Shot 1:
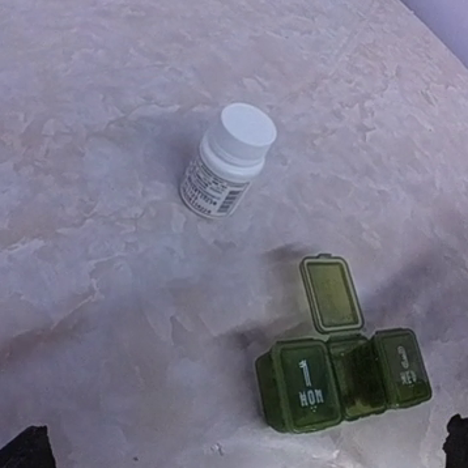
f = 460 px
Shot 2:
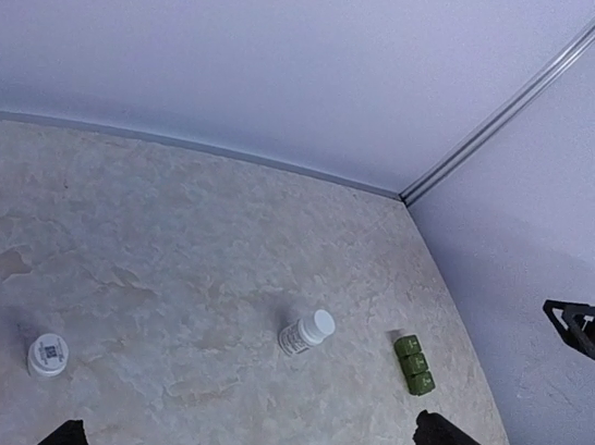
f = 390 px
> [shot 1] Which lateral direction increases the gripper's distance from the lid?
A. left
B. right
A. left
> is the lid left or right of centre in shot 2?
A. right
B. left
B. left
